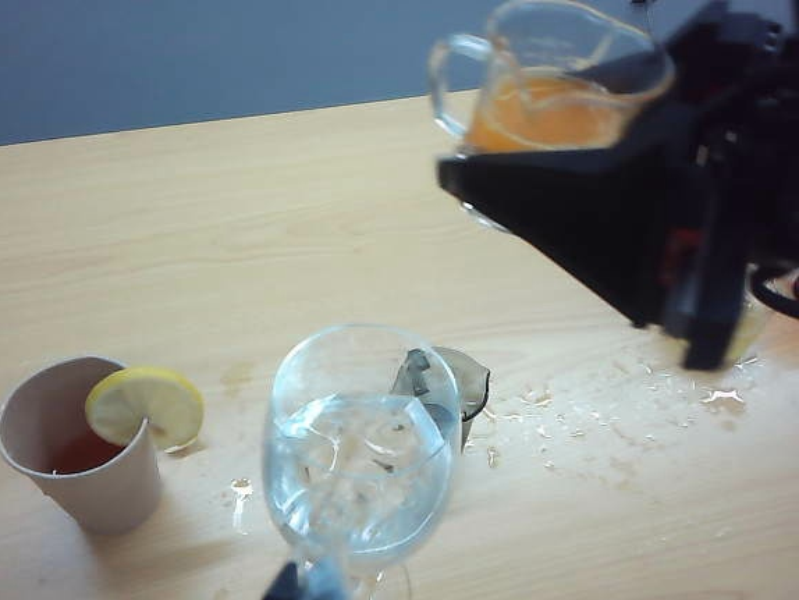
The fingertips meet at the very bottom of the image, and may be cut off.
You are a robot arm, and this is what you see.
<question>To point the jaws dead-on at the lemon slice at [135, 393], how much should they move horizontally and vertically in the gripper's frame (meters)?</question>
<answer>It's 0.110m left and 0.103m down.</answer>
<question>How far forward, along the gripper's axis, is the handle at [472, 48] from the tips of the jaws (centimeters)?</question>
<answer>It's 17.6cm.</answer>
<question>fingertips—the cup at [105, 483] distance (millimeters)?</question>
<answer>roughly 262mm</answer>
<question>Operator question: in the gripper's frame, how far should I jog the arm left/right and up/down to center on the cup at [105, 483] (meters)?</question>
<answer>Shift 0.125m left and 0.143m down.</answer>
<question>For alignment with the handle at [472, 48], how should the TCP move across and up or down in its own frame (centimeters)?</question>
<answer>It's 4.5cm right and 6.0cm up.</answer>
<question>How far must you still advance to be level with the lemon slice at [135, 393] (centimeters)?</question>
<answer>Approx. 20.4cm.</answer>
